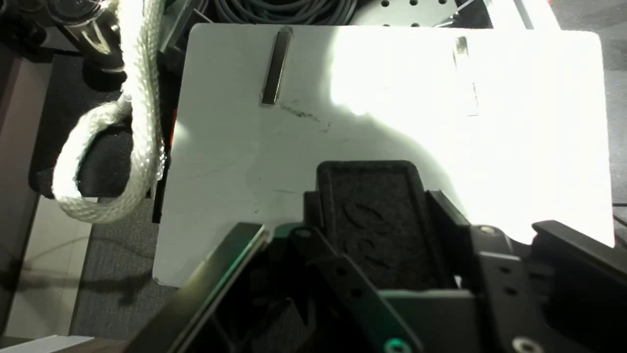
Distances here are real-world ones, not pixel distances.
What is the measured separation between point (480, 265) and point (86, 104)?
1.218 ft

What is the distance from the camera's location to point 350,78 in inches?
10.41

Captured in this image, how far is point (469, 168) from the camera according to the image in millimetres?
243

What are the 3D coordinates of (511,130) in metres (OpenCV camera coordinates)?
(0.135, -0.031, 0.245)

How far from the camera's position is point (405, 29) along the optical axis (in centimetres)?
26.8

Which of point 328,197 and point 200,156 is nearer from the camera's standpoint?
point 328,197

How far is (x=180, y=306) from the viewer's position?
0.088 m

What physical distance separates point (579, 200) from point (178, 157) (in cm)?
27.6

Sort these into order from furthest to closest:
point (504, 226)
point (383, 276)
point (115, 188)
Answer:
point (115, 188) → point (504, 226) → point (383, 276)

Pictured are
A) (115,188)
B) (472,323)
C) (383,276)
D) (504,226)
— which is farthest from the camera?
(115,188)

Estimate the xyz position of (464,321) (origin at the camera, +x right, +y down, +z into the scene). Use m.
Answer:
(0.037, 0.035, 0.087)

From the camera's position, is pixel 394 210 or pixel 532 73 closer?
pixel 394 210

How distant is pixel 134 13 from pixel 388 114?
21.1 centimetres

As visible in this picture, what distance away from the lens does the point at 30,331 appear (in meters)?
1.137

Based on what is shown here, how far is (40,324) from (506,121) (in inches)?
56.35

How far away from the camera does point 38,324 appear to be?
1.141 m

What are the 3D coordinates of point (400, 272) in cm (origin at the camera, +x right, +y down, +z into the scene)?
(3.2, 3.5, 13.0)

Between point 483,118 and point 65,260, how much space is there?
136.0 centimetres

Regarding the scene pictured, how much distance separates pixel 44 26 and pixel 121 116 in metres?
0.139

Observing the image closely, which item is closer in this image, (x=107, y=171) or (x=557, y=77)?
(x=557, y=77)

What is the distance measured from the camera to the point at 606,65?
0.992ft

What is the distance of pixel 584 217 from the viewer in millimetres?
229

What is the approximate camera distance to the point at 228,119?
0.268m
